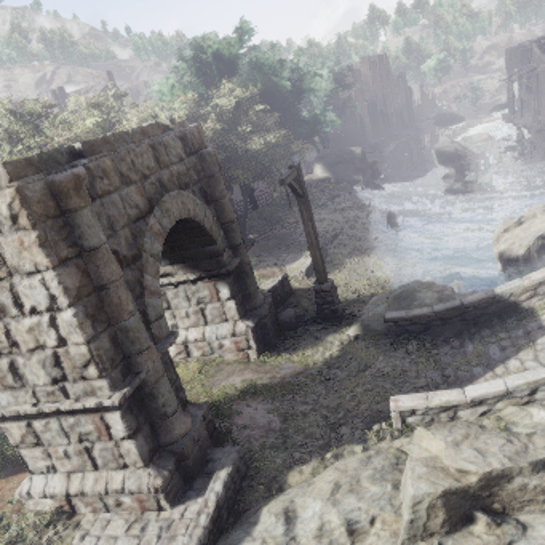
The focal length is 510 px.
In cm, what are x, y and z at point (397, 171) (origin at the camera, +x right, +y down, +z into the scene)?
(1360, -1074, 5635)

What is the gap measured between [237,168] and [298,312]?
12647 mm

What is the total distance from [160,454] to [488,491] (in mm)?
5532

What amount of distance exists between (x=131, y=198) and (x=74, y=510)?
587 cm

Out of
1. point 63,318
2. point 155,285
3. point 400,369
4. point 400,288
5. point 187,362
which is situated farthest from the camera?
point 400,288

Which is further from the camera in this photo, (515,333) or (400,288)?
(400,288)

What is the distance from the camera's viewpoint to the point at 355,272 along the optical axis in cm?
2141

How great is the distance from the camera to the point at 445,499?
7.43 meters

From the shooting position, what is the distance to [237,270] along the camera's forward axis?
13875mm

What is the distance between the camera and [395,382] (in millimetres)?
11134

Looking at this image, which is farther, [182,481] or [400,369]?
[400,369]

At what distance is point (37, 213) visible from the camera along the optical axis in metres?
7.39

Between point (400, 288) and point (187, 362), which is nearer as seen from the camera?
point (187, 362)

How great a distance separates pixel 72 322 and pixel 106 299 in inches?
28.0

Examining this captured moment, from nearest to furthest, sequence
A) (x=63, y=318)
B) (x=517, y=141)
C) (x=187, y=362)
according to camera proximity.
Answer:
(x=63, y=318)
(x=187, y=362)
(x=517, y=141)

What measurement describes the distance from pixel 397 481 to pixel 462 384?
3072mm

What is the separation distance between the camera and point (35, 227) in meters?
7.33

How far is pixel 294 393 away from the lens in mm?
11998

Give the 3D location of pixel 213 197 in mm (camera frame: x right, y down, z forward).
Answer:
(-1500, -1867, 13302)

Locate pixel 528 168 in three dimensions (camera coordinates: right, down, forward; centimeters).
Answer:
(2100, -837, 4225)

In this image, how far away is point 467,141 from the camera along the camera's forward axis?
193ft

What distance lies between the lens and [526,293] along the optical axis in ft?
39.3

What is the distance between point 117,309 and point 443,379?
22.4 feet
